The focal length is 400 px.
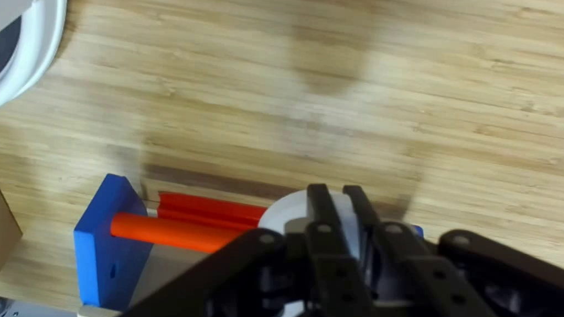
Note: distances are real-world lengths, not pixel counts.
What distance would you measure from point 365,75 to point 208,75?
10.8 cm

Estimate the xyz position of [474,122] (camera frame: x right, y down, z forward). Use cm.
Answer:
(13.3, -2.5, 28.7)

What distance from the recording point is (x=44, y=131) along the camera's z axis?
34.7 cm

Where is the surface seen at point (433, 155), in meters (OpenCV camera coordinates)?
(0.114, -0.002, 0.311)

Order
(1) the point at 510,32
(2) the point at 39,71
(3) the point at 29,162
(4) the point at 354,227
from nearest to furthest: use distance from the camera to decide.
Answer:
(4) the point at 354,227
(1) the point at 510,32
(2) the point at 39,71
(3) the point at 29,162

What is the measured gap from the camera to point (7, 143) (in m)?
0.364

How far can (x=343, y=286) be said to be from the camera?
0.093 meters

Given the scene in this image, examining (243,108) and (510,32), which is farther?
(243,108)

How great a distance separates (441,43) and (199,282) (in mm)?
216

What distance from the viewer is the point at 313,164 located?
33.4 cm

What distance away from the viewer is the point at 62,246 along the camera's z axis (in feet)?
1.598

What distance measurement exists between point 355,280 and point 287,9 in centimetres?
19.2

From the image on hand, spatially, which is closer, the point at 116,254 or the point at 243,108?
the point at 243,108

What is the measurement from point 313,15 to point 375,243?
0.163 m

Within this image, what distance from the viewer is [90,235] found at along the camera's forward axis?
0.281m

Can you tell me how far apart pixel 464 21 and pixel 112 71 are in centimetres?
23.7

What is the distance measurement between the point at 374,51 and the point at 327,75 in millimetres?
34

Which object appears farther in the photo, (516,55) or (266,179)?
(266,179)

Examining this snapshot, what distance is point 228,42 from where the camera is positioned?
0.266 meters

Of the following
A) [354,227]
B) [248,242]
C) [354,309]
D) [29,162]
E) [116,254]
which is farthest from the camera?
[29,162]

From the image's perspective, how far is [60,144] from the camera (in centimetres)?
35.6

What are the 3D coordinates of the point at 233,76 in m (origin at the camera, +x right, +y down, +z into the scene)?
(-0.034, -0.058, 0.284)

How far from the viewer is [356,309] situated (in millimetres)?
85
